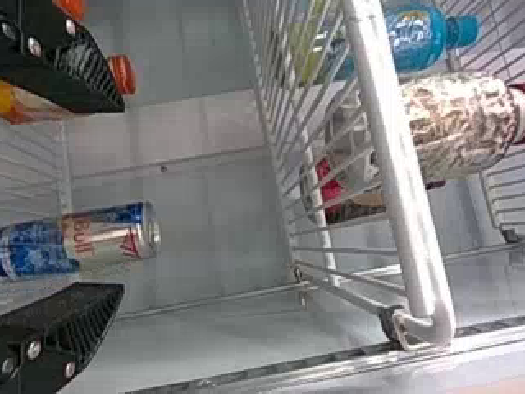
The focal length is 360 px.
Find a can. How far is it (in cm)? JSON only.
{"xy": [91, 240], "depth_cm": 30.2}
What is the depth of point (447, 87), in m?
0.199
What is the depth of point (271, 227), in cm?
47.9
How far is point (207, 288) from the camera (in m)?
0.465
